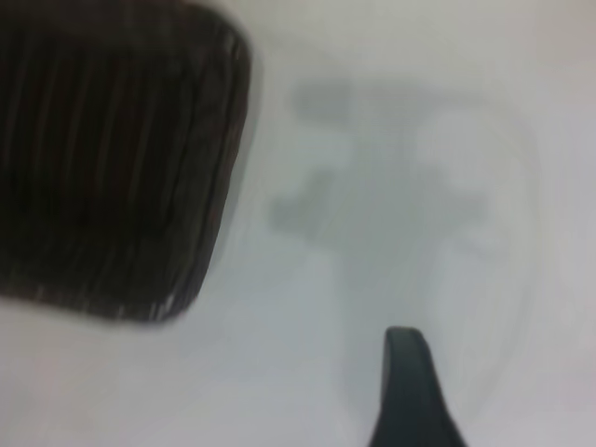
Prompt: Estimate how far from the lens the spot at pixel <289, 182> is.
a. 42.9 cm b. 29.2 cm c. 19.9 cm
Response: a.

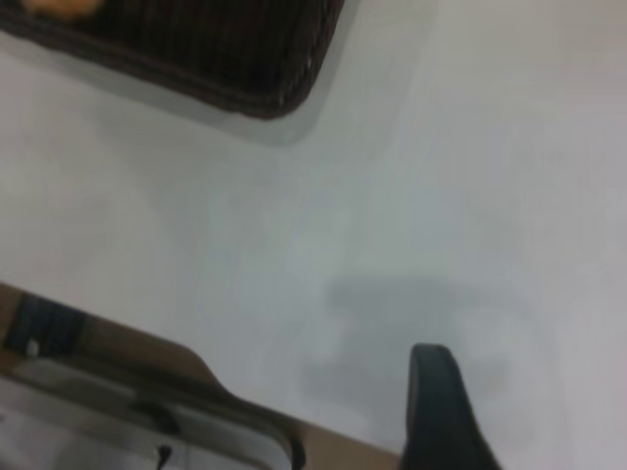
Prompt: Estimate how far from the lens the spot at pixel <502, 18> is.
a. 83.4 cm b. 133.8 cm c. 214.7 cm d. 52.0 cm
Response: d.

